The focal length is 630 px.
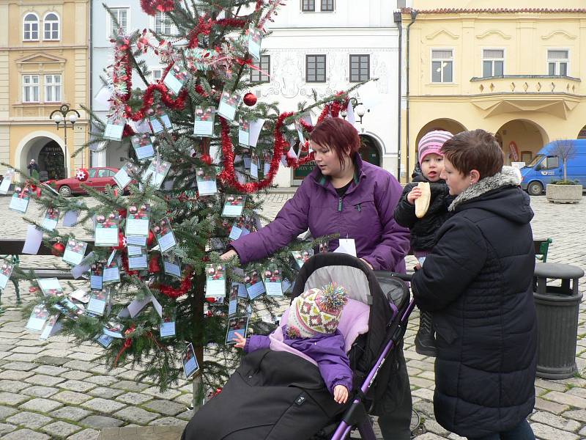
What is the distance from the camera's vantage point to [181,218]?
365cm

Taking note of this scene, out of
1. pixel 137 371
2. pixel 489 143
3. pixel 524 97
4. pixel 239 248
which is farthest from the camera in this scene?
pixel 524 97

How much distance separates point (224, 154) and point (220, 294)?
0.81 meters

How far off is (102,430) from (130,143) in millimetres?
1789

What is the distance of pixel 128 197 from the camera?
314cm

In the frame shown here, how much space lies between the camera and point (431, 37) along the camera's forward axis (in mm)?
30203

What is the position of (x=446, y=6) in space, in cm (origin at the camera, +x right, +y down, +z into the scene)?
(747, -1035, 3055)

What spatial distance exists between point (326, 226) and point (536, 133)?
104ft

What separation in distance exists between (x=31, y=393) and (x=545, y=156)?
82.8ft

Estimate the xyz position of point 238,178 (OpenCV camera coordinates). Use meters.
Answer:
(-0.32, -0.24, 3.64)

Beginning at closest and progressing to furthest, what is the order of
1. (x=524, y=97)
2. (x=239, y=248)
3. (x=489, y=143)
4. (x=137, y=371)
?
1. (x=489, y=143)
2. (x=239, y=248)
3. (x=137, y=371)
4. (x=524, y=97)

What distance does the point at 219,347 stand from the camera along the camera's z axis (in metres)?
4.01

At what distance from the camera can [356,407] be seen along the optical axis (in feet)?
8.73

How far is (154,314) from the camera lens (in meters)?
3.38

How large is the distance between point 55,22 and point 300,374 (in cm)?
3330

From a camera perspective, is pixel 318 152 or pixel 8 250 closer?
pixel 318 152

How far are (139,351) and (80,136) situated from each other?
2992 cm

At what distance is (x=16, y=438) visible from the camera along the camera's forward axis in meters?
3.92

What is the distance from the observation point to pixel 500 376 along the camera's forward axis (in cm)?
279

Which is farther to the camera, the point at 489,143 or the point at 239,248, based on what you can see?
the point at 239,248

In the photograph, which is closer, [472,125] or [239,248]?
[239,248]

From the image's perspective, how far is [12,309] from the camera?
7.48 m

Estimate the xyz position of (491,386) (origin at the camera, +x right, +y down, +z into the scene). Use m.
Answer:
(0.88, 0.74, 2.78)
